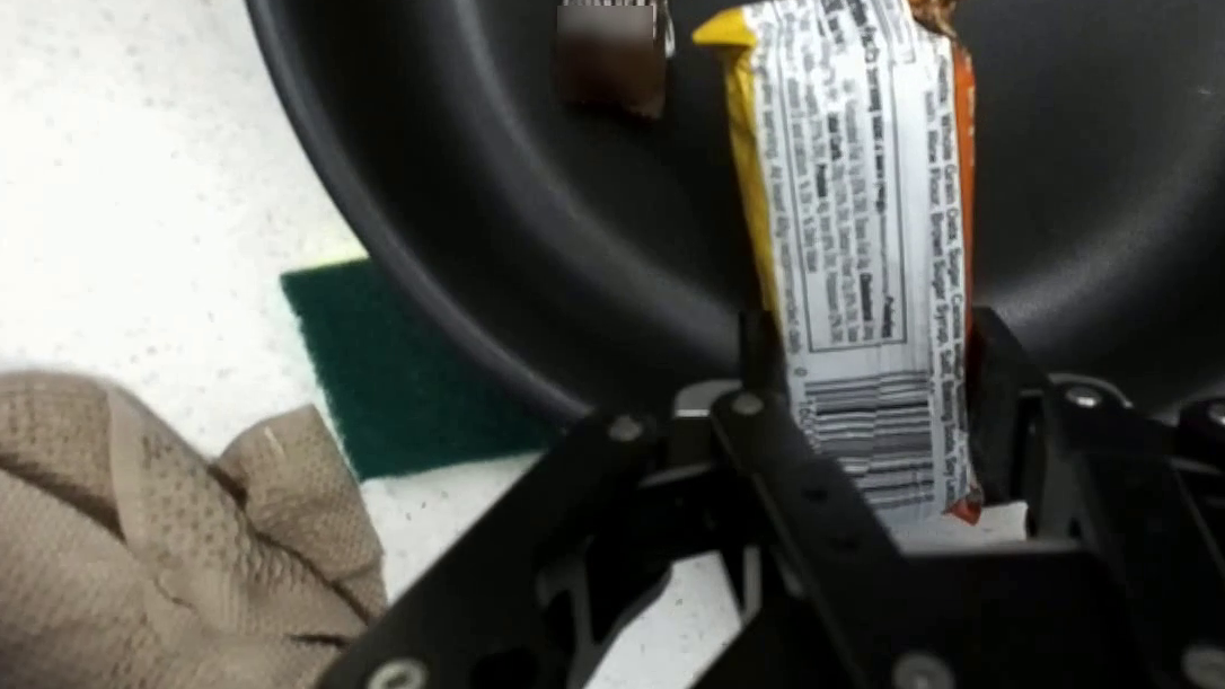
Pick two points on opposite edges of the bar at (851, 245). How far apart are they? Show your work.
Real size ≈ 4.0 cm
Edge pixels: (758, 270), (968, 216)
Size in the image = √((968 − 758)² + (270 − 216)²) = 217 px
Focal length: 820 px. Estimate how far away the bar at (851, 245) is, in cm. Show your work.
Depth = focal length × real size ÷ size in the image = 820 × 4.0 ÷ 217 = 15.1 cm
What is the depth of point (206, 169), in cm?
25.3
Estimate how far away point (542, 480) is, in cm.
10.9
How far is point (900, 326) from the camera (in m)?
0.16
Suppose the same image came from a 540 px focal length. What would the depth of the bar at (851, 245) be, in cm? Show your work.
Depth = focal length × real size ÷ size in the image = 540 × 4.0 ÷ 217 = 10.0 cm
